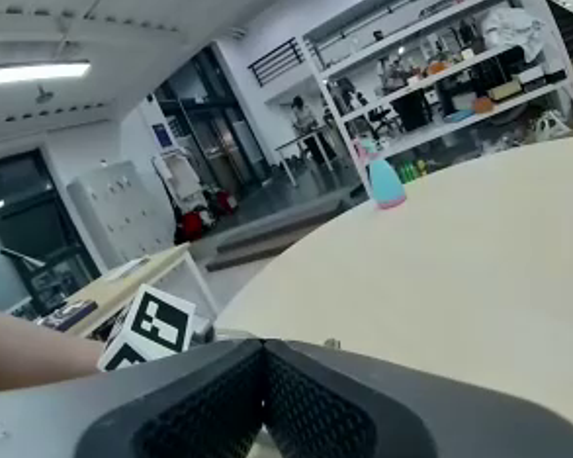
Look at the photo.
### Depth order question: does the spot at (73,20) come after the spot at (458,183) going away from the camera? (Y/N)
Y

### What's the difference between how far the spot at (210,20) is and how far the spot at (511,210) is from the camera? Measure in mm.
2341 mm

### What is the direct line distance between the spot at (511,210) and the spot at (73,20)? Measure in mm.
3072 mm

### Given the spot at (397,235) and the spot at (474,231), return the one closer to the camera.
The spot at (474,231)

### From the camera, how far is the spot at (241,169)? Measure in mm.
5078 mm

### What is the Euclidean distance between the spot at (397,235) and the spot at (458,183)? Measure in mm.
243 mm

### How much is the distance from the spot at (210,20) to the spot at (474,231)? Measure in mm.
3537 mm

